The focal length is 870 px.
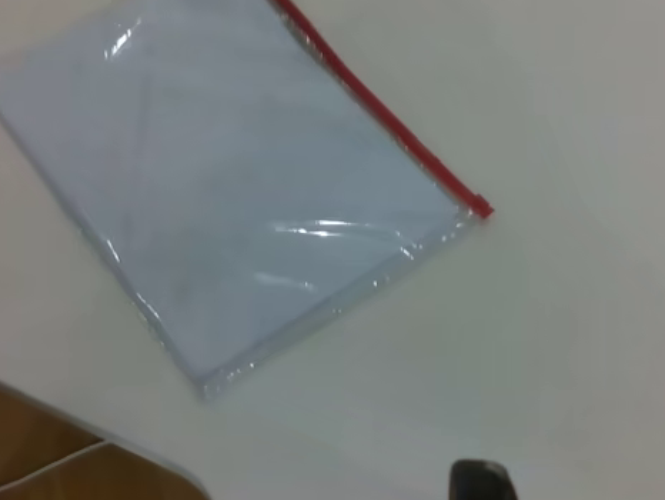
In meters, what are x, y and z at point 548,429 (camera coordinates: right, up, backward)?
(0.131, -0.108, -0.522)

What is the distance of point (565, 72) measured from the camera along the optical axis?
26.58 inches

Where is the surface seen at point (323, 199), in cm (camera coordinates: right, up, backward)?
(-0.6, 3.5, -60.4)

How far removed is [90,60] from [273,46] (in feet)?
0.450

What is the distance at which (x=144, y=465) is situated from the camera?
0.507 m

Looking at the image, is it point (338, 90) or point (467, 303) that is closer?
point (467, 303)

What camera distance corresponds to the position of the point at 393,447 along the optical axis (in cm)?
51.2

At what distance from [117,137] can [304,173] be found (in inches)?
5.35

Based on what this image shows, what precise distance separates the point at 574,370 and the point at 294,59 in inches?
12.31

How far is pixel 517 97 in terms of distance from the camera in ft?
2.163

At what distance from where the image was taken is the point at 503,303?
1.859 feet

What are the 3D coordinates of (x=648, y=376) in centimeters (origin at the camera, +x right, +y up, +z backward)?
(19.8, -7.9, -54.4)

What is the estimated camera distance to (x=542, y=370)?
0.542m

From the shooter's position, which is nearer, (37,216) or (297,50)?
(37,216)

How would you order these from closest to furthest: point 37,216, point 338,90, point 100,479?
1. point 37,216
2. point 338,90
3. point 100,479

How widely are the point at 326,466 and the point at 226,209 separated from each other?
193 mm

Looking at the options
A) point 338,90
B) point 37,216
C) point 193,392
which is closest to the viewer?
point 193,392

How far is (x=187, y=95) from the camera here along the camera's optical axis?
25.49 inches

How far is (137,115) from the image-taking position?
2.087 ft

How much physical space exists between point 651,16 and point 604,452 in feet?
1.232

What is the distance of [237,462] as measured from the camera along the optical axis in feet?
1.650

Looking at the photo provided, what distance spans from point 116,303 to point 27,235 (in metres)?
0.081

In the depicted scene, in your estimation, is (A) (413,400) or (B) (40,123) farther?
(B) (40,123)
